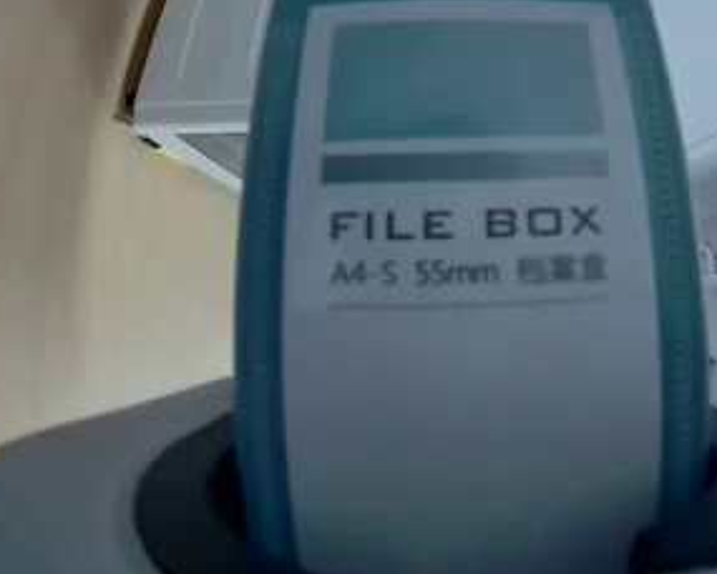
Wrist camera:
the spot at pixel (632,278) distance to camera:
55 millimetres
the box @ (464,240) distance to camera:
61 millimetres
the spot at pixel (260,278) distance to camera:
69 millimetres
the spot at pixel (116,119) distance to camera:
347 millimetres
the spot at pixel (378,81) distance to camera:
64 millimetres
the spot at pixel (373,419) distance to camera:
65 millimetres
